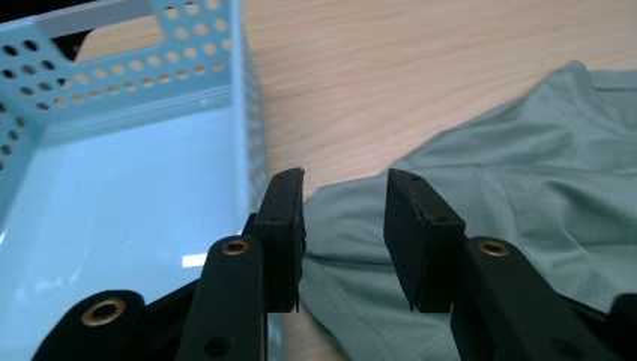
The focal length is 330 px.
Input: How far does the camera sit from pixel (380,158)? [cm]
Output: Pixel (380,158) sits about 22.1 centimeters away.
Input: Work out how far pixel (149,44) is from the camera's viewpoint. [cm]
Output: Close to 34.2 centimeters.
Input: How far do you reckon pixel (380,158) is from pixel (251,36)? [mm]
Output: About 197 millimeters, straight-line.
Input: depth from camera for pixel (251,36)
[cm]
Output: Depth: 32.4 centimeters.
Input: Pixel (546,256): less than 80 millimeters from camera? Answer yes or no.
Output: no
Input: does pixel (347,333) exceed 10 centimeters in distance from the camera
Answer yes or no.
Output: yes
